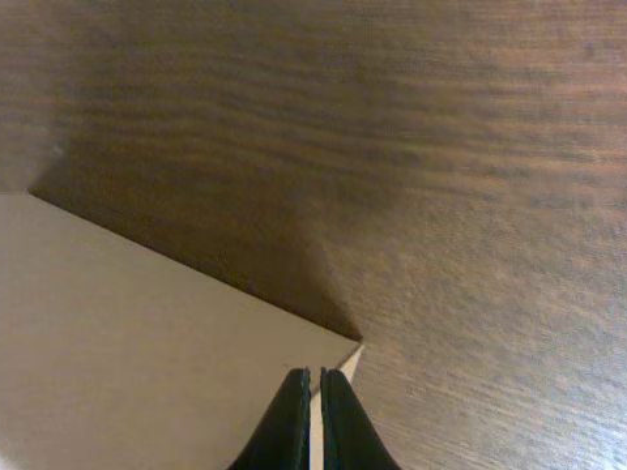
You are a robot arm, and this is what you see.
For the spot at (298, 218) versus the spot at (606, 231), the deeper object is the spot at (298, 218).
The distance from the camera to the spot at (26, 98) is 21.5 cm.
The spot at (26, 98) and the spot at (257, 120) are 13.9 cm apart.
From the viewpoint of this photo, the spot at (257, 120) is 16.2 cm away.
